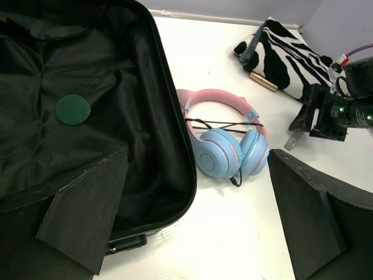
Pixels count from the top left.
How far back from the lens is the luggage at (x=73, y=94)? Answer in a sentence.
Looking through the camera, the luggage at (x=73, y=94) is about 42.6 cm away.
lateral offset of the luggage at (x=73, y=94) from the gripper fingers? Answer in a sentence.
I need to move sideways to line up with the luggage at (x=73, y=94), and the move is 21.5 cm to the left.
